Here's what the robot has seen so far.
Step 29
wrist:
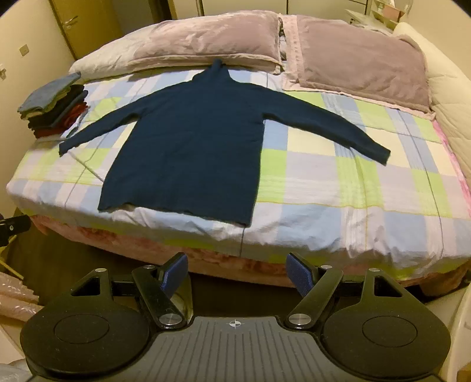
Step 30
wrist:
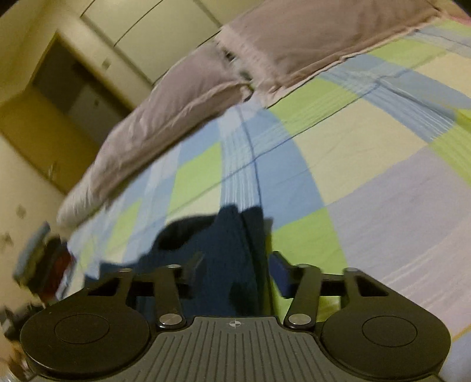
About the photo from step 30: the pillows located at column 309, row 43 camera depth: 417 millimeters
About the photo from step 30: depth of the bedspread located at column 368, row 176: 204 millimeters
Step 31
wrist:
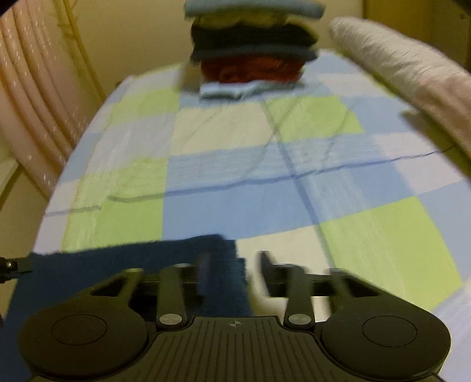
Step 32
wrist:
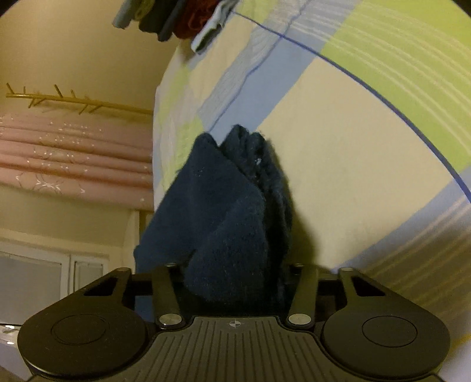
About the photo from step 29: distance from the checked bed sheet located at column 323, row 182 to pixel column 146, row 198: 446 millimeters
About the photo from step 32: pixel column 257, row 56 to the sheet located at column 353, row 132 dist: 168 millimeters
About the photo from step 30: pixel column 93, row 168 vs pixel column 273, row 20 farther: pixel column 93, row 168
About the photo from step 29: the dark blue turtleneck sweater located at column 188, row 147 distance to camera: 598 millimeters
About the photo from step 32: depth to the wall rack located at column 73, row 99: 1000 millimeters
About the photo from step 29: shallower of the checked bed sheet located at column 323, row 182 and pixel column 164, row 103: the checked bed sheet located at column 323, row 182
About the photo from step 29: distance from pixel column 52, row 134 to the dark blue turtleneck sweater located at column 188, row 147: 716 millimeters
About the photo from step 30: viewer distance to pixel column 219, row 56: 649 millimeters
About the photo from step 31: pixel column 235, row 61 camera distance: 374 millimeters
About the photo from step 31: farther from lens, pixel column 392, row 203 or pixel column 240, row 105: pixel column 240, row 105
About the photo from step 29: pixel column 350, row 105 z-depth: 681 millimeters
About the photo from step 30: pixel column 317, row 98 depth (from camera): 365 millimeters
